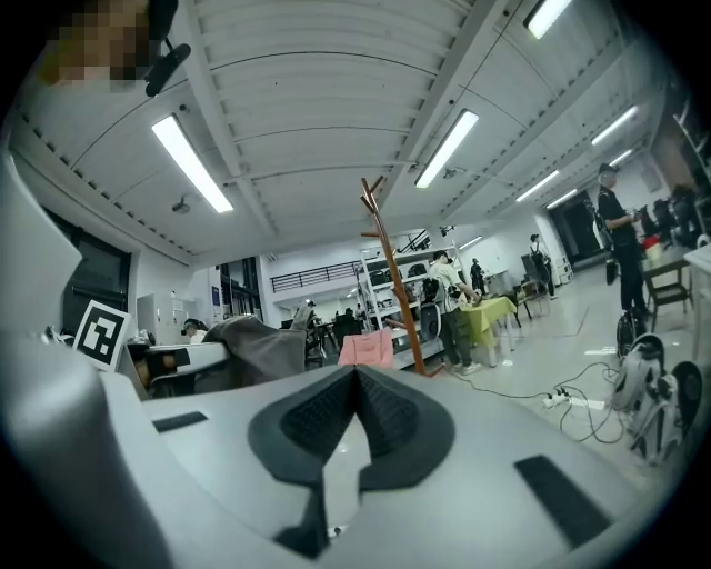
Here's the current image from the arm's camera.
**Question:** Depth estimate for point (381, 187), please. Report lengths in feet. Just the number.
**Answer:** 7.7

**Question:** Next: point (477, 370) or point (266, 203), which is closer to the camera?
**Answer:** point (477, 370)

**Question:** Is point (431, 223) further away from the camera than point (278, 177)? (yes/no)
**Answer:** yes

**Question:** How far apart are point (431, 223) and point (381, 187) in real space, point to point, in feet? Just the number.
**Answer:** 5.6

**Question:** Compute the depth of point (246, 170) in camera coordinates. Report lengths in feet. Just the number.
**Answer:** 4.4

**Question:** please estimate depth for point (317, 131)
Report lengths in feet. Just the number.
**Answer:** 4.1

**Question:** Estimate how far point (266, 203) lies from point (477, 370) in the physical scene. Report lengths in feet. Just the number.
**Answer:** 11.4

